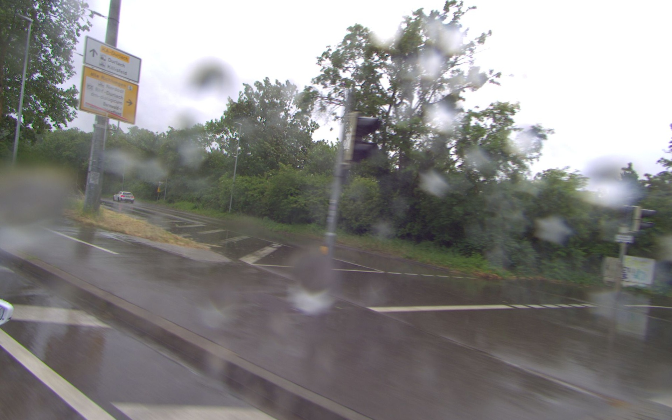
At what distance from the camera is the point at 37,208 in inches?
575

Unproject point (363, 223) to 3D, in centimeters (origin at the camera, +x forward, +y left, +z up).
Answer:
(1959, -149, -20)

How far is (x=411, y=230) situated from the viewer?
18677 mm

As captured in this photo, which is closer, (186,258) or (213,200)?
(186,258)

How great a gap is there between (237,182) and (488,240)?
2391 centimetres

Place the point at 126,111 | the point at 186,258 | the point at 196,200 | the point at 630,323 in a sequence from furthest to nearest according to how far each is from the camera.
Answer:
the point at 196,200
the point at 630,323
the point at 126,111
the point at 186,258

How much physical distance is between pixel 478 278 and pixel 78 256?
12666 mm

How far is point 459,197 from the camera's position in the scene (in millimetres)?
15820

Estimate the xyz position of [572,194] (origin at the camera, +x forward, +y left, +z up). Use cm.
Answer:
(1455, -988, 100)

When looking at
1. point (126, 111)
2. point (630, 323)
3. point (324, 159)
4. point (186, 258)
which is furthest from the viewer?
point (324, 159)

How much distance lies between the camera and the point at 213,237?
14.9m

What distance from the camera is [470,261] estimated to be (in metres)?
14.4

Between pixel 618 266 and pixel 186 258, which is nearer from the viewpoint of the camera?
pixel 186 258

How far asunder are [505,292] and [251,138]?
29.3m

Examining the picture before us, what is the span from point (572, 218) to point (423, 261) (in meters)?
8.19

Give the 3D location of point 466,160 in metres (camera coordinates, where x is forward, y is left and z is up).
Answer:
(16.44, -6.11, 2.70)

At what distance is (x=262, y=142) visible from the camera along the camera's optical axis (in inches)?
1438

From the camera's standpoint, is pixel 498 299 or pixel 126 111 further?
pixel 498 299

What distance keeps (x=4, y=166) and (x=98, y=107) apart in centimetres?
2519

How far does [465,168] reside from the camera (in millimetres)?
16123

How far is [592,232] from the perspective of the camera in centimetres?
1670

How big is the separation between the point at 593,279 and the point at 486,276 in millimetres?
5780

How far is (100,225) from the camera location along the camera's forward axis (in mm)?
11904
